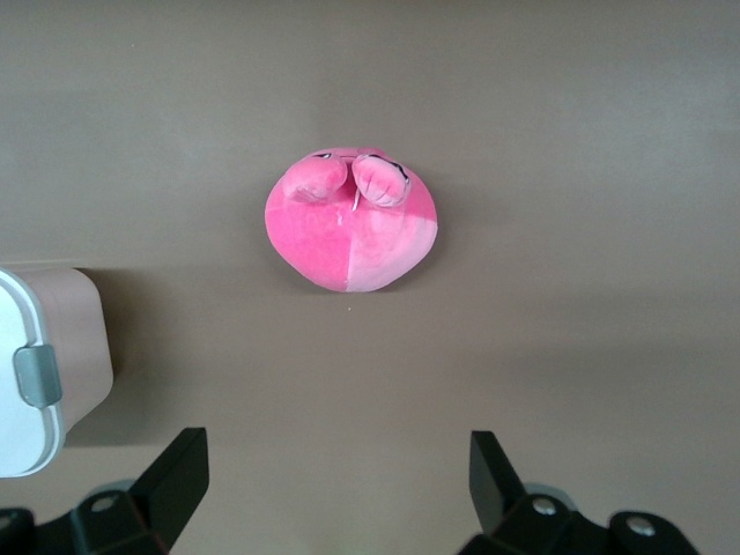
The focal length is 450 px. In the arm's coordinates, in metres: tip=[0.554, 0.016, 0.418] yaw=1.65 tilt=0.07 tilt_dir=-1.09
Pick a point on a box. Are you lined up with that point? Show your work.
Box: pixel (54, 357)
Where the gripper would land: (380, 289)
Offset right in the image ≈ -0.343 m
Offset up in the image ≈ -0.065 m
Image right, in the arm's axes = (cos(yaw), sin(yaw)) = (cos(1.65), sin(1.65)) = (-0.079, 0.997)
Image up, in the arm's axes = (-sin(yaw), cos(yaw)) = (-0.997, -0.079)
Move = offset right * image right + offset up * image up = -0.343 * (-0.079, 0.997) + (-0.065) * (-0.997, -0.079) = (0.092, -0.337) m
Target = tip + move = (0.554, 0.016) + (0.092, -0.337) = (0.646, -0.321) m
Distance to move = sqrt(0.092^2 + (-0.337)^2) = 0.349 m
Lined up (within 0.02 m)? 0.349 >= 0.02, so no
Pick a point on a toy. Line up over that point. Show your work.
Toy: pixel (350, 216)
Where the gripper would land: (380, 289)
Offset right in the image ≈ -0.025 m
Offset up in the image ≈ 0.080 m
Image right, in the arm's axes = (cos(yaw), sin(yaw)) = (cos(1.65), sin(1.65)) = (-0.079, 0.997)
Image up, in the arm's axes = (-sin(yaw), cos(yaw)) = (-0.997, -0.079)
Move = offset right * image right + offset up * image up = -0.025 * (-0.079, 0.997) + 0.080 * (-0.997, -0.079) = (-0.078, -0.031) m
Target = tip + move = (0.554, 0.016) + (-0.078, -0.031) = (0.476, -0.015) m
Distance to move = sqrt((-0.078)^2 + (-0.031)^2) = 0.084 m
Lined up to begin with (within 0.02 m)? 0.084 >= 0.02, so no
